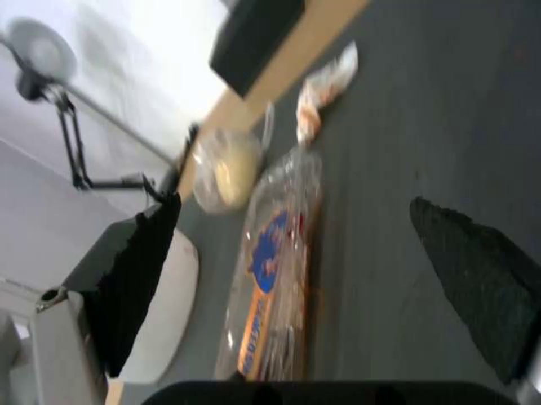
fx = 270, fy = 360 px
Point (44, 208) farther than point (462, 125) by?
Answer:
Approximately 86.9 cm
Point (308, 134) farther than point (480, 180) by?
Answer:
Approximately 15.8 cm
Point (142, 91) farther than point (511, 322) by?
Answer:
Approximately 80.8 cm
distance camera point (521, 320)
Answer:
Approximately 7.1 cm
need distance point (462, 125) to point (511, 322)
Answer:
Approximately 16.4 cm
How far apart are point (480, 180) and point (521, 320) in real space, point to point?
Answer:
Approximately 13.5 cm
